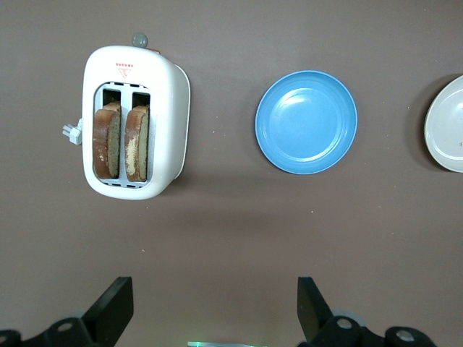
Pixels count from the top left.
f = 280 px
How far off is the tan bread slice at (x=139, y=117) from the fingertips in each gripper direction?
(A) left by 4.5 inches, then down by 4.8 inches, then forward by 8.3 inches
(B) right by 4.5 inches, then up by 4.8 inches, then forward by 8.3 inches
(C) left by 4.5 inches, then up by 4.8 inches, then forward by 8.3 inches
(D) right by 4.5 inches, then down by 4.8 inches, then forward by 8.3 inches
C
